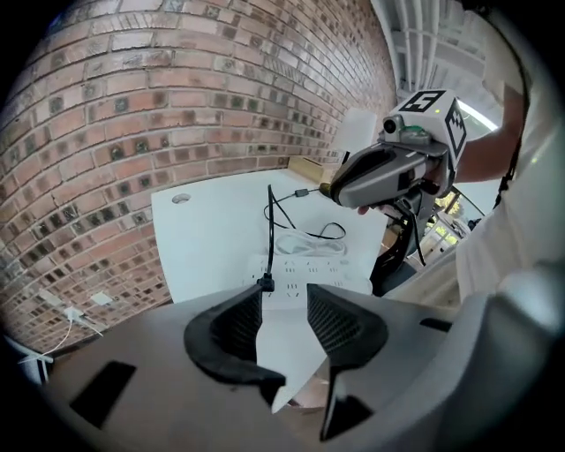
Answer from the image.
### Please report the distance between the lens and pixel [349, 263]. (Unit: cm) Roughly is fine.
Along the camera's viewing axis, pixel [349, 263] is 26 cm out.

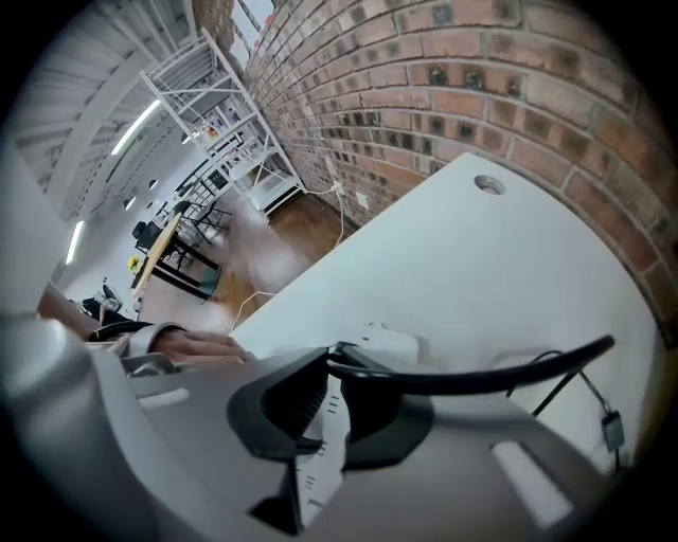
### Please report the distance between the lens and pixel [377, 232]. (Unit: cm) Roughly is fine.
Along the camera's viewing axis, pixel [377, 232] is 22 cm out.

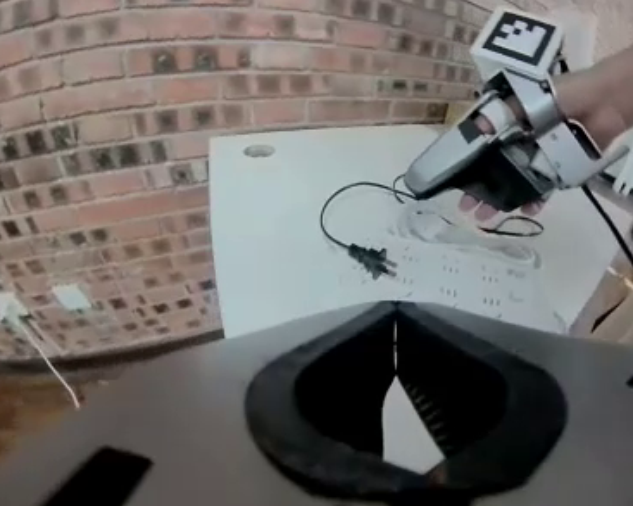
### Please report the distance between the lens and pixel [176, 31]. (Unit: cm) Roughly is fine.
Along the camera's viewing axis, pixel [176, 31] is 36 cm out.

